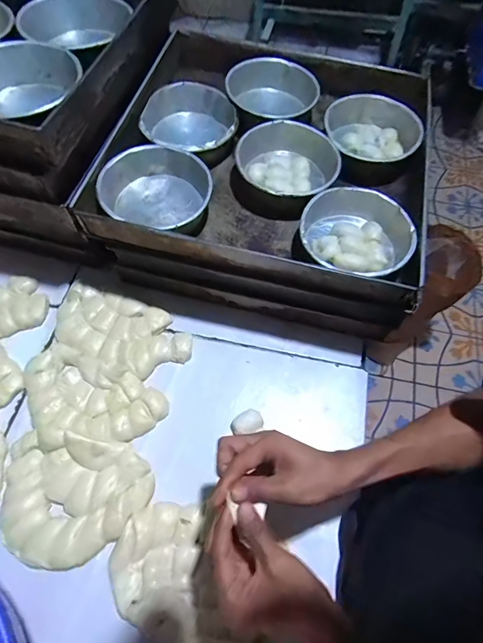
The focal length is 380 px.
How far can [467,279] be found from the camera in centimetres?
111.4

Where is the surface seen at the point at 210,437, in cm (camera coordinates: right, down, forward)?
(-4.4, 16.4, 53.2)

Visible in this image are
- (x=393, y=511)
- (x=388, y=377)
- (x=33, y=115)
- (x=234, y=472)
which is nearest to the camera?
(x=234, y=472)

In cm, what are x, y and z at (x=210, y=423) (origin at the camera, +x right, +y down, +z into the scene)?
(-4.4, 14.7, 54.0)

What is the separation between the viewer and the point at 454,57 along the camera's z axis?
2.04m

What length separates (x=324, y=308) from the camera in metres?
0.55

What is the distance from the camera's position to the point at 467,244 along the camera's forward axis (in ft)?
3.91

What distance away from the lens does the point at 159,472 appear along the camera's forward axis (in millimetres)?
500

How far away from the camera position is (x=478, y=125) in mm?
1971

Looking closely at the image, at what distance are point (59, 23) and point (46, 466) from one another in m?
0.65

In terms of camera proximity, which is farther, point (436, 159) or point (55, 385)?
point (436, 159)

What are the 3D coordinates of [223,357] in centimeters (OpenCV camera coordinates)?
(-2.8, 5.6, 58.7)

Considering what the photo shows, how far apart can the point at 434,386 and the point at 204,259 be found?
130.2 centimetres

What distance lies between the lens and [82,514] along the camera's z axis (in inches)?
18.77

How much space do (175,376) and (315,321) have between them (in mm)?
232

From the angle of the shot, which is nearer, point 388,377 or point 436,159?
point 388,377

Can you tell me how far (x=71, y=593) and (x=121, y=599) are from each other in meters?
0.09

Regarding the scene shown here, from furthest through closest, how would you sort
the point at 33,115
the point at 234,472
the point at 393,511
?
the point at 33,115 → the point at 393,511 → the point at 234,472

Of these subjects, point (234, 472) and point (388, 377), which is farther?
point (388, 377)

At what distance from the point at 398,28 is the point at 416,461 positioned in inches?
102.16

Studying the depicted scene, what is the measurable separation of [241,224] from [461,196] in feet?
5.92

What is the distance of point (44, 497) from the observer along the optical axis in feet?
1.59

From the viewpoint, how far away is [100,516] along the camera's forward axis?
18.67 inches
